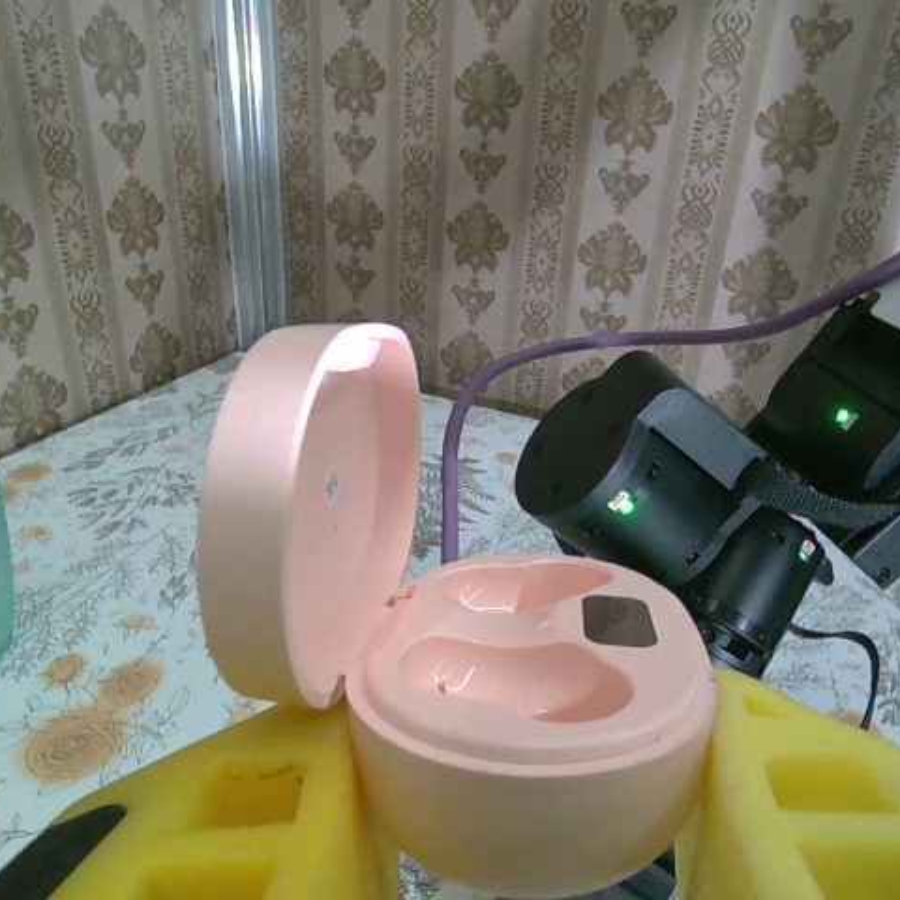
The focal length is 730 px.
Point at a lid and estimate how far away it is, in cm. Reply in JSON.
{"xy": [344, 439], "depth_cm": 8.7}
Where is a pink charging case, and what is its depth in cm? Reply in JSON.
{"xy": [531, 694], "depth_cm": 7.7}
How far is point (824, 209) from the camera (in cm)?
63.2
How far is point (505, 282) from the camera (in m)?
0.754
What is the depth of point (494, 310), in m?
0.771
